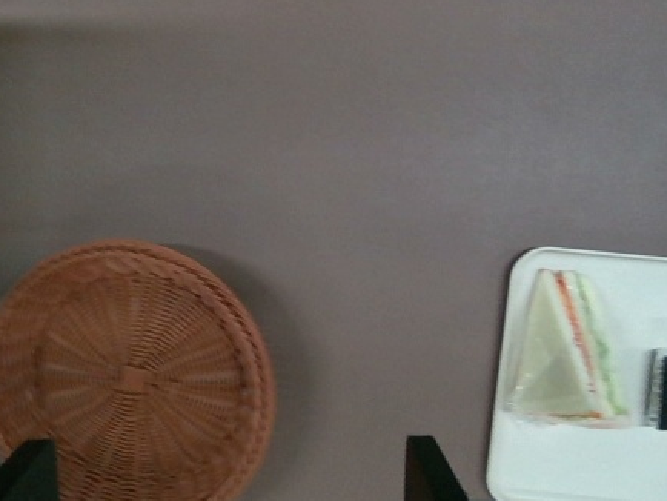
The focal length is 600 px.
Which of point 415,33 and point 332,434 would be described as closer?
point 415,33

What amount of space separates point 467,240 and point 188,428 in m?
0.342

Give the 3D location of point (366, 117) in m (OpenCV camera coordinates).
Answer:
(0.032, -0.131, 0.589)

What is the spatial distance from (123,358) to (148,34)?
331mm

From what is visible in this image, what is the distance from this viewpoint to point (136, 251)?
547 mm

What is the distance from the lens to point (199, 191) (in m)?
0.599

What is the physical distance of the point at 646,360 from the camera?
0.601 meters

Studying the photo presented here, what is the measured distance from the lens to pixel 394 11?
579 mm

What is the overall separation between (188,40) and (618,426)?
57.8cm

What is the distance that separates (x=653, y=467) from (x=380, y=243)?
1.160ft

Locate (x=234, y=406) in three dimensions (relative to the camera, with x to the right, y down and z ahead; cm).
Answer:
(-10.1, 15.9, 60.3)

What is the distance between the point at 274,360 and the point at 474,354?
20.3cm

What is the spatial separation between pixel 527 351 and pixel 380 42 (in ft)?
1.104

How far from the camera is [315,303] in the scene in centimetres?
60.7

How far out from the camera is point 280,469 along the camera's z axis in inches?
24.58

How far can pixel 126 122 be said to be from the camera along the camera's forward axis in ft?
1.956

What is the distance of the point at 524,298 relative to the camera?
59.9 cm

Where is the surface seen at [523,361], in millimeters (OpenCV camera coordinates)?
(188, 111, 602)

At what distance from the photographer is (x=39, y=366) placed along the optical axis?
608 mm
